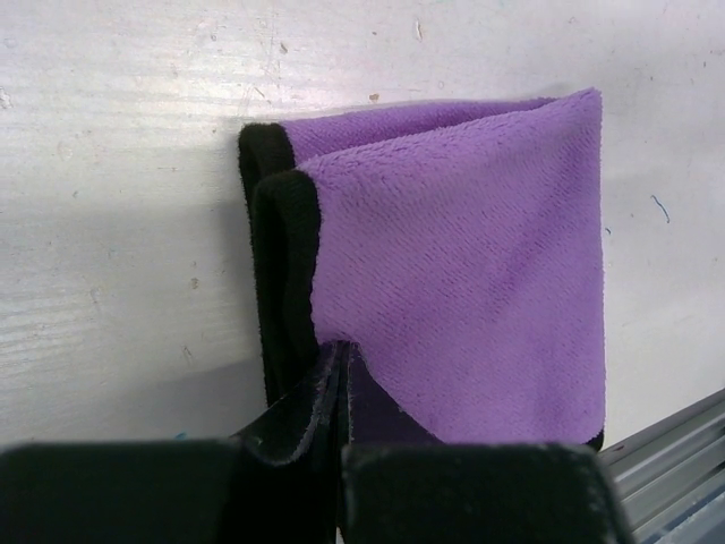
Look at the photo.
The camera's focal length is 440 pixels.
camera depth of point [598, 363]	190 millimeters
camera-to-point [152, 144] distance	120 millimeters
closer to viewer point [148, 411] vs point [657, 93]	point [148, 411]
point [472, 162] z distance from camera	137 millimeters
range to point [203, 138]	126 millimeters
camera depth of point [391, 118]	143 millimeters
